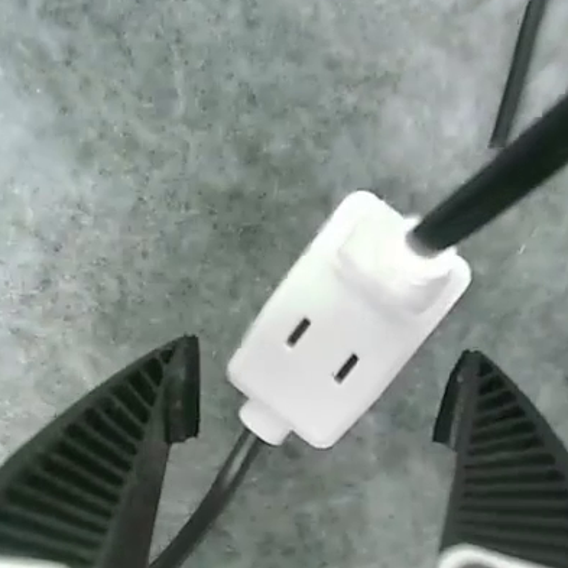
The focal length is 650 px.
How wide should I open the fingers to get around the white plug seen at [362, 298]? Report lengths in inches.
approx. 1.1 inches
i need the depth for the white plug seen at [362, 298]
Report lengths in inches.
approx. 4.6 inches
